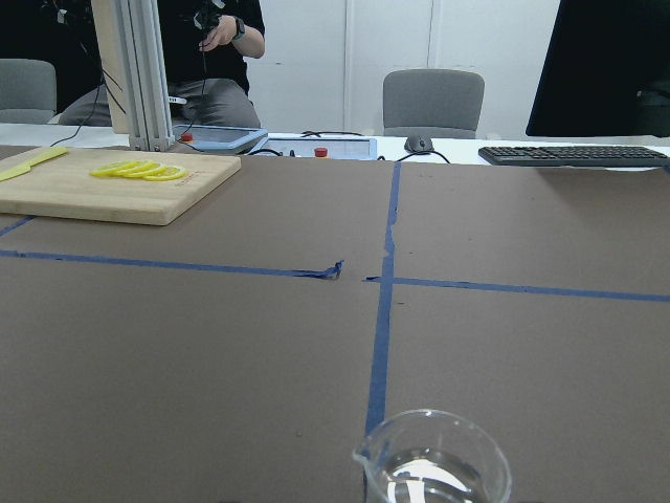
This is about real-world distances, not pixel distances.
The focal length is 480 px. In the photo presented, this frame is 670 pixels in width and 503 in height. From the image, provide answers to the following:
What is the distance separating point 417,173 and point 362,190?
11.9 cm

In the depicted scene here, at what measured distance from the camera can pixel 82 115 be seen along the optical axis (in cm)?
160.3

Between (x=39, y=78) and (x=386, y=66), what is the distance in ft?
5.907

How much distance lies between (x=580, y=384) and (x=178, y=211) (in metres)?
0.423

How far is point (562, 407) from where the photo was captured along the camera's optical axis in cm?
28.0

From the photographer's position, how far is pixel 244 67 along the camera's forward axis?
1.847m

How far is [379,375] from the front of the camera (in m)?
0.303

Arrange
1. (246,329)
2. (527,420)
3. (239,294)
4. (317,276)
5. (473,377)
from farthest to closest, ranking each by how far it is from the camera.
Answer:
(317,276) > (239,294) > (246,329) > (473,377) > (527,420)

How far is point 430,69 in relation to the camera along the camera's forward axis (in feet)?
6.981

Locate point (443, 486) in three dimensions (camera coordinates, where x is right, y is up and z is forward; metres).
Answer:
(0.049, -0.109, 0.222)

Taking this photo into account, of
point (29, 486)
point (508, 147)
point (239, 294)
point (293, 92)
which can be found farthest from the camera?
point (293, 92)

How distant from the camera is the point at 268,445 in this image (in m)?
0.252

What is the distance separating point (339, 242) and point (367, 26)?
2.263 meters

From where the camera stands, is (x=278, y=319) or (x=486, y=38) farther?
(x=486, y=38)

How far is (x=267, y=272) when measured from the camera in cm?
42.7

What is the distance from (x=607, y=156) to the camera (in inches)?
45.38

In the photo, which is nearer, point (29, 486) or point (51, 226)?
point (29, 486)

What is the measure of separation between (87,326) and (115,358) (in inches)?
2.01

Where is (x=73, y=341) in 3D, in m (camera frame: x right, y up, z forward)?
(-0.180, -0.063, 0.332)

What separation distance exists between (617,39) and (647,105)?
0.458 ft

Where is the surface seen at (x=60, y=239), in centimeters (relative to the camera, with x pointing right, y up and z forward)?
(-27.7, 1.0, 48.5)

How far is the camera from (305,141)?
4.041 ft

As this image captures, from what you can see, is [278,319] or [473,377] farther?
[278,319]
